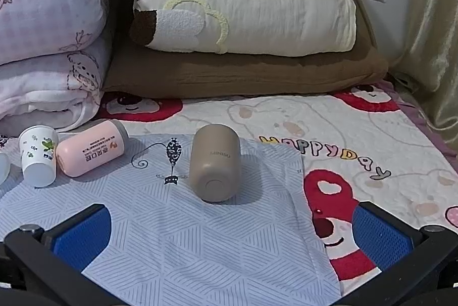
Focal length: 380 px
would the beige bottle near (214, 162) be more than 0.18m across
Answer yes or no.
no
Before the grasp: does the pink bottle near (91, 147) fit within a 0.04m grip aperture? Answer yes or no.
no
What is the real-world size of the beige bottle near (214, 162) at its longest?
0.123m
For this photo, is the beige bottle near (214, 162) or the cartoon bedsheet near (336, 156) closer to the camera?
the beige bottle
